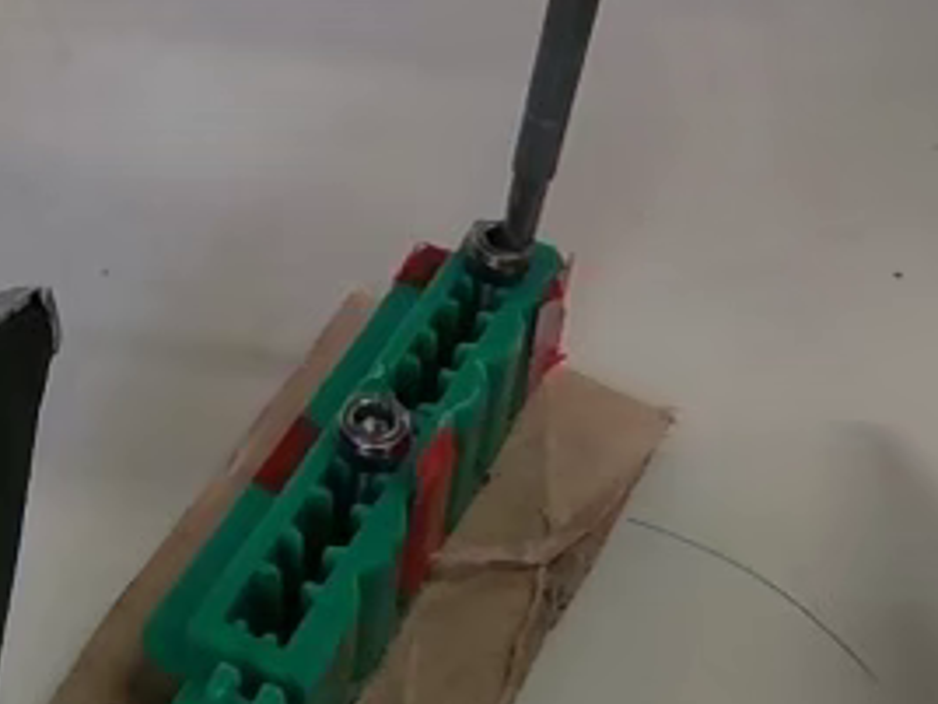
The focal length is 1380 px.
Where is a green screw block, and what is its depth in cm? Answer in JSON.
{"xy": [281, 618], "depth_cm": 9.0}
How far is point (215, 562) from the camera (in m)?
0.091
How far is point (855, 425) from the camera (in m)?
0.120
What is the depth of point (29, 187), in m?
0.138
